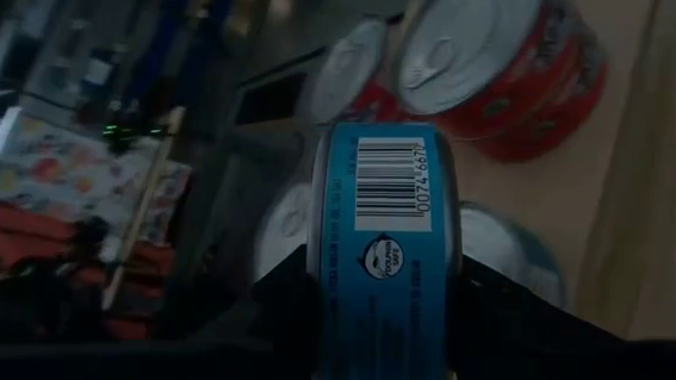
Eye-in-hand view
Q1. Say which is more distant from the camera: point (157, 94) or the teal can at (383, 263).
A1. point (157, 94)

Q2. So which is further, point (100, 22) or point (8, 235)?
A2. point (100, 22)

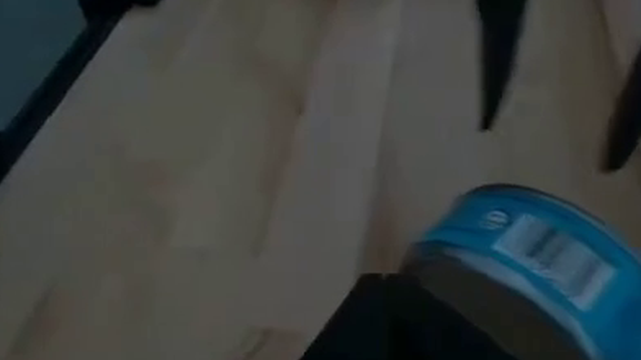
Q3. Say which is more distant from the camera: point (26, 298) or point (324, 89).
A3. point (324, 89)

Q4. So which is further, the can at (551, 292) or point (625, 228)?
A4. point (625, 228)

